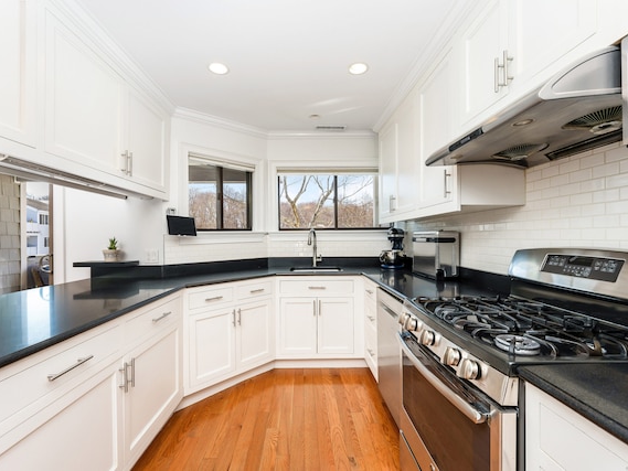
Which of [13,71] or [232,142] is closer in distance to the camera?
[13,71]

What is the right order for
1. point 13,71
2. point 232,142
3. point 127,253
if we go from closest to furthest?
point 13,71
point 127,253
point 232,142

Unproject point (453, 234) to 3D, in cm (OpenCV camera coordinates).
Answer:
(103, -1, 232)

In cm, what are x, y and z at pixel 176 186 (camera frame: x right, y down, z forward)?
(-124, -44, 278)

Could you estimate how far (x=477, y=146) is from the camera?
4.67 ft

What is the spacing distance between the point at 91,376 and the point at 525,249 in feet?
6.82

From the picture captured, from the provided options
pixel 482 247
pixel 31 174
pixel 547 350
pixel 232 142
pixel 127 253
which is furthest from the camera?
pixel 232 142

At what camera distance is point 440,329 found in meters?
1.20

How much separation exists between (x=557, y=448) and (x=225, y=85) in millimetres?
2646

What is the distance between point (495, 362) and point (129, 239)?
9.15 feet

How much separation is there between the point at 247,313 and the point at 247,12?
211 cm

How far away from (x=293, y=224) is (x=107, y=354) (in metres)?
2.37

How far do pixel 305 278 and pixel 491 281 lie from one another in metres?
1.52

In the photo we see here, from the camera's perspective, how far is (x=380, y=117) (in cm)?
301

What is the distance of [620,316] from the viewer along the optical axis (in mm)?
1096

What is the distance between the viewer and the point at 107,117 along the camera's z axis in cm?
186

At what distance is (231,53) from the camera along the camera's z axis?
6.53ft

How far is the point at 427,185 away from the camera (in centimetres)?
212

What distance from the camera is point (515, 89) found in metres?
1.25

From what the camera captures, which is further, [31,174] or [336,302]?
[336,302]

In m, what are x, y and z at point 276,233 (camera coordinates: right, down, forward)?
(-0.42, -0.03, 3.46)

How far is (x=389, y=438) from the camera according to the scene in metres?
1.92

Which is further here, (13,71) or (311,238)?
(311,238)
